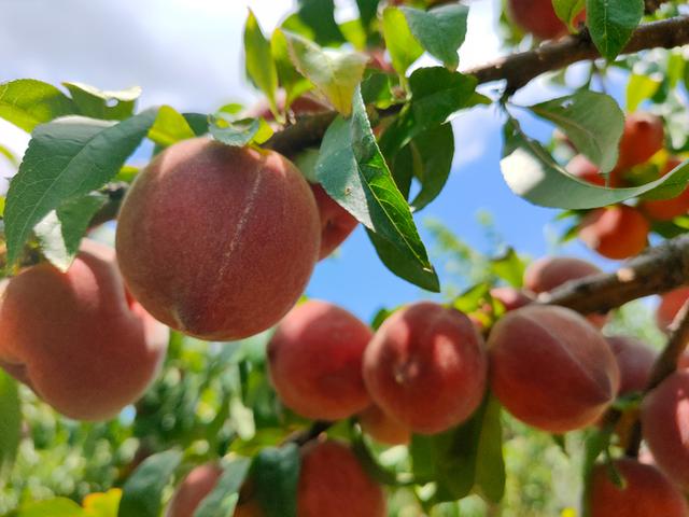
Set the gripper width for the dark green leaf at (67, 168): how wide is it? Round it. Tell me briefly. Somewhere near 0.03 m.
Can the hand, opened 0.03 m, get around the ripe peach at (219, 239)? nope
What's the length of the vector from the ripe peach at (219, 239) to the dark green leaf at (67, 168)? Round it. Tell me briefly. Roughly 0.06 m.
